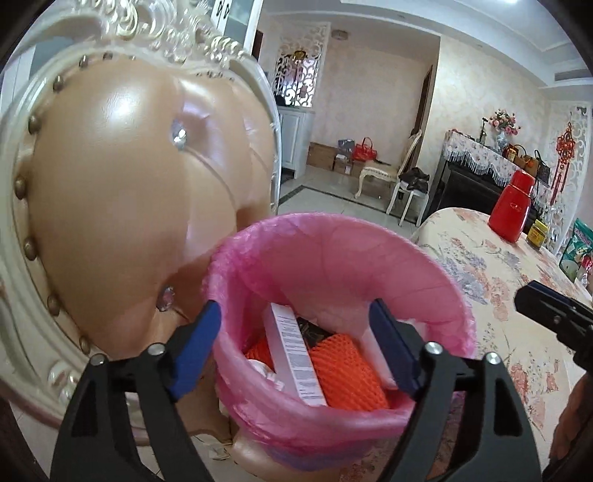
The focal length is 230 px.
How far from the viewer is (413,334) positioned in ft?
0.251

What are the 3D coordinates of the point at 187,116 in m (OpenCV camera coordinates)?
(-0.096, -0.113, 0.162)

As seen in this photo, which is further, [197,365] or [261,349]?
[261,349]

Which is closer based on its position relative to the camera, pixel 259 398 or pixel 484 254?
pixel 259 398

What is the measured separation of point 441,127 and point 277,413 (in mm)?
2936

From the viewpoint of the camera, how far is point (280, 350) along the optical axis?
9.27 inches

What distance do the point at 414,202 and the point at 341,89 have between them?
2.502 meters

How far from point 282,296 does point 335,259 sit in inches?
3.28

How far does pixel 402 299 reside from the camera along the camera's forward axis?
0.249 m

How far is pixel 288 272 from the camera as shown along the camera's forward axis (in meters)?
0.280

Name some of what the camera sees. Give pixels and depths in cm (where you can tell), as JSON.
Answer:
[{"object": "tan tufted chair", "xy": [123, 207], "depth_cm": 10.7}, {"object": "orange foam net", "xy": [344, 374]}, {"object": "long white printed box", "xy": [296, 354], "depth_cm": 23.5}, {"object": "pink-lined bin", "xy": [437, 282], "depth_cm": 21.5}, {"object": "red flask", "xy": [512, 207]}]

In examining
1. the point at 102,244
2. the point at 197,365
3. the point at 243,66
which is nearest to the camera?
the point at 197,365

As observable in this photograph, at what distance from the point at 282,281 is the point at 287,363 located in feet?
0.330

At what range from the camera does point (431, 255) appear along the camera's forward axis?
1.150ft

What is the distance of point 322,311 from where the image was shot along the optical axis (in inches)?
11.72

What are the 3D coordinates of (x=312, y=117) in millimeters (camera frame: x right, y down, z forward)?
(229, -1768, 2847)

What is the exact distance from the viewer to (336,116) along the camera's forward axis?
3.606 m

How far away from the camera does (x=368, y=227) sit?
0.266m
